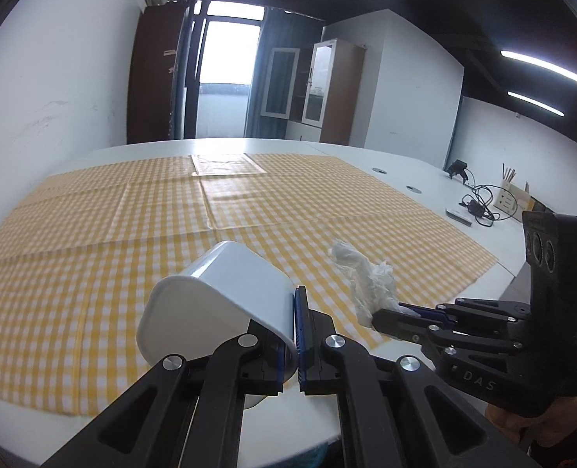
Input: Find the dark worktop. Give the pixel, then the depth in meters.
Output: I can't see the dark worktop here.
Input: Distance from camera to the spot at pixel (288, 59) minus distance to the tissue located at (365, 279): what is it in meters? Answer in a sentence.
Output: With the tissue located at (365, 279) set to zero depth, the spot at pixel (288, 59) sits at 2.43 m.
Input: Locate a yellow checked cloth and estimate the distance from the camera (meters).
Output: (169, 212), 0.39 m
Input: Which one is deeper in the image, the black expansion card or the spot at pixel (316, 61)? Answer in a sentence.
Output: The camera can't see the black expansion card from here.
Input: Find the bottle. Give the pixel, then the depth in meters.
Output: There isn't a bottle in this view.
